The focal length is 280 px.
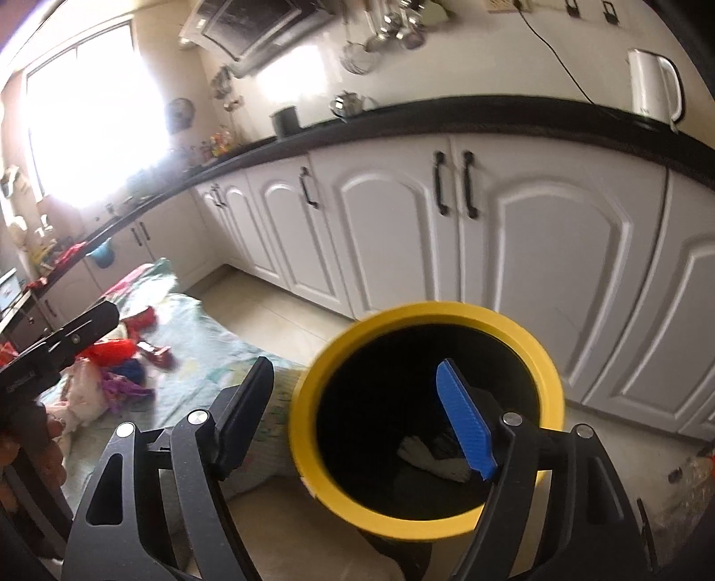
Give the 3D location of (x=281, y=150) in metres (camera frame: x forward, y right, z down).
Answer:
(0.686, -0.208, -0.407)

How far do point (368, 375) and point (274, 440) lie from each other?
15.5cm

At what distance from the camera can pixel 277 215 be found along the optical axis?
3.040ft

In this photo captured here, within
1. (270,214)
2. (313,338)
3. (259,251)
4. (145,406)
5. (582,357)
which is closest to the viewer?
(145,406)

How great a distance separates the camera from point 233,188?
1050mm

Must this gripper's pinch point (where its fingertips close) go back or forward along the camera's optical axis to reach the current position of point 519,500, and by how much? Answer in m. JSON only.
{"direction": "back", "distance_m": 0.089}

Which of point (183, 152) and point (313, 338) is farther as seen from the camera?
point (183, 152)

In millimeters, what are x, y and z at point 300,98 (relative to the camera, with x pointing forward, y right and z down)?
(1186, -291, -1050)

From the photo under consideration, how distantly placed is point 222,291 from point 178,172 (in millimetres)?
1064

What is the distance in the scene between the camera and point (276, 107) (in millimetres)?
1333

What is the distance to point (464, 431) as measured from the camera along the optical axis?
81mm

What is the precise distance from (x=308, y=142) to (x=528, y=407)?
693mm

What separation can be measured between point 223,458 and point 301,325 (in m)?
1.146

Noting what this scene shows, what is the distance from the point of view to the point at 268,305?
136.2 cm

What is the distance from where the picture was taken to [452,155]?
1.386ft

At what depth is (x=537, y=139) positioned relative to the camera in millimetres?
302

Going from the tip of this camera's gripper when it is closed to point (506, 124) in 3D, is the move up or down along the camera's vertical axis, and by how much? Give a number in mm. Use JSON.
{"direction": "up", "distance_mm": 293}

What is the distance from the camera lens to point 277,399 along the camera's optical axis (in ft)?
0.846

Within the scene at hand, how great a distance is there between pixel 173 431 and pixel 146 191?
226.3 cm

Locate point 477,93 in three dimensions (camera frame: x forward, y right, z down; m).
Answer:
(0.701, 0.430, -0.701)

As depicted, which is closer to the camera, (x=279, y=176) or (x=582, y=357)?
(x=582, y=357)

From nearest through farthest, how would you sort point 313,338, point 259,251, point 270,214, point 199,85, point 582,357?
point 582,357, point 270,214, point 313,338, point 259,251, point 199,85

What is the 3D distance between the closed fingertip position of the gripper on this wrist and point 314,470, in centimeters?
14.3

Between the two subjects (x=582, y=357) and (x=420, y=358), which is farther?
(x=582, y=357)

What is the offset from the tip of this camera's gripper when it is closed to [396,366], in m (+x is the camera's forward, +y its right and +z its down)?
(0.235, 0.055, 0.064)

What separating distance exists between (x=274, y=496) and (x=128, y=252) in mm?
1652

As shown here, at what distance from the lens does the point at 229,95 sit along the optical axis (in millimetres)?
1500
